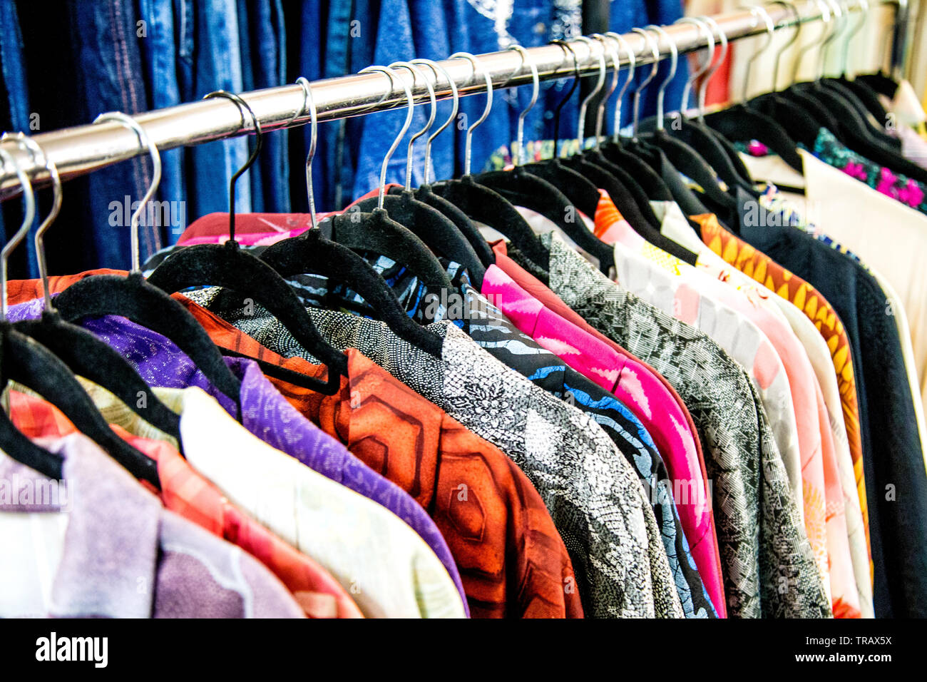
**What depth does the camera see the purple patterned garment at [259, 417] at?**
34.6 inches.

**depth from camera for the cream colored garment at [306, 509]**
32.2 inches.

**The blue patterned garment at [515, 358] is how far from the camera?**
39.8 inches.

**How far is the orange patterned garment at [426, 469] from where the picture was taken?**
36.4 inches.

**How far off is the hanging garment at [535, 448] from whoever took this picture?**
38.0 inches.

